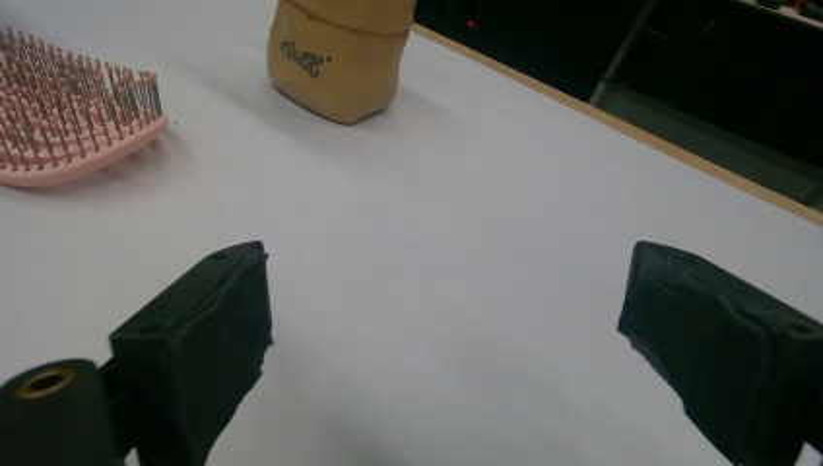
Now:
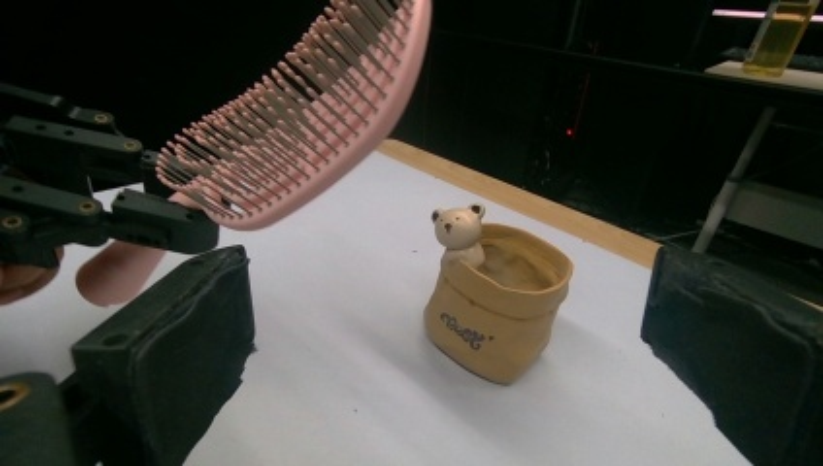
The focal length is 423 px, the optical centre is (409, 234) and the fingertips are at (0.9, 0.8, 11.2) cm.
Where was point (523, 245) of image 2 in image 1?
out of view
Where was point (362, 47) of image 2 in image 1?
out of view
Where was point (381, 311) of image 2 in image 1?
[223, 63]
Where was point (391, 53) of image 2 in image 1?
out of view
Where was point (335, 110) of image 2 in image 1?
out of view
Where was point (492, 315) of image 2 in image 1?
[329, 28]
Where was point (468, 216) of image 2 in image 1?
out of view
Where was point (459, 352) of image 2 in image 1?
[299, 88]
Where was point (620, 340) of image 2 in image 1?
[472, 119]
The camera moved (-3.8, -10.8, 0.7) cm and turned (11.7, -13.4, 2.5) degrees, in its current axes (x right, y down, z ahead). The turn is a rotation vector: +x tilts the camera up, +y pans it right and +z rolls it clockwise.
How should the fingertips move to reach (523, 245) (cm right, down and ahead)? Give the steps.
Match in image 1: out of view, so can't triangulate
Estimated depth ≈ 28.3 cm
Right of the camera = (x - centre x) * depth / focal length = (523 - 409) * 28.3 / 423 = 7.6 cm
Down from the camera = (y - centre y) * depth / focal length = (245 - 234) * 28.3 / 423 = 0.7 cm
From the fingertips = (right, down, depth) - fingertips = (7.6, 0.7, 28.3) - (0.9, 0.8, 11.2) = (6.7, -0.1, 17.1) cm
Would the fingertips close on that exact spot? no
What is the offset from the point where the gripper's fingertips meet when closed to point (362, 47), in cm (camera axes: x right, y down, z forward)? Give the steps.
Match in image 1: out of view, so can't triangulate
Estimated depth ≈ 14.5 cm
Right of the camera = (x - centre x) * depth / focal length = (362 - 409) * 14.5 / 423 = -1.6 cm
Down from the camera = (y - centre y) * depth / focal length = (47 - 234) * 14.5 / 423 = -6.4 cm
From the fingertips = (right, down, depth) - fingertips = (-1.6, -6.4, 14.5) - (0.9, 0.8, 11.2) = (-2.5, -7.2, 3.3) cm
Would the fingertips close on that exact spot? no
